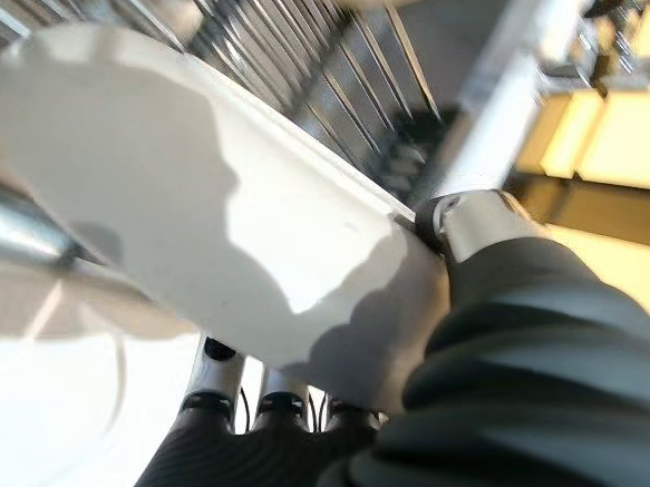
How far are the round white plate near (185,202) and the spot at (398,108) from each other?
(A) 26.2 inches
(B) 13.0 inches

B

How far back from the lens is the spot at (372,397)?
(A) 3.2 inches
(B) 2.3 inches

A

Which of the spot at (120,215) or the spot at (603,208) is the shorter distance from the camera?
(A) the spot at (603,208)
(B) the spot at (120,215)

B

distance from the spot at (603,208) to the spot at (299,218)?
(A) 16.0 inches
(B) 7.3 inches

A

